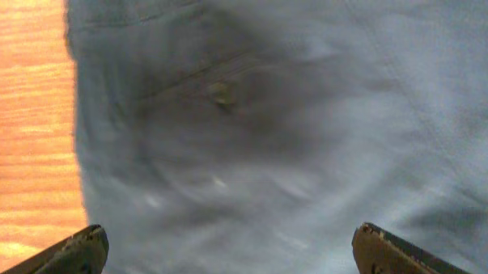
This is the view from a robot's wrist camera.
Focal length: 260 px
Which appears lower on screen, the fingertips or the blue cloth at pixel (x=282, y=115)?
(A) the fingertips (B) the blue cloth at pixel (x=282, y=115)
(A)
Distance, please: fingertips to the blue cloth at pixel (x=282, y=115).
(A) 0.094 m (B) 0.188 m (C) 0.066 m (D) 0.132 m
(D)
